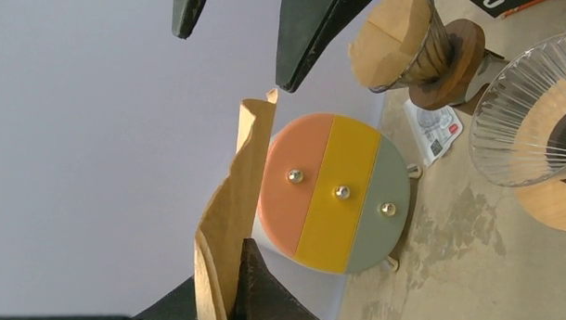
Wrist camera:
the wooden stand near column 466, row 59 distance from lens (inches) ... 16.1
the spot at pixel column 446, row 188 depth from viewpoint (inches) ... 22.9
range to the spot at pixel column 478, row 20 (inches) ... 25.7
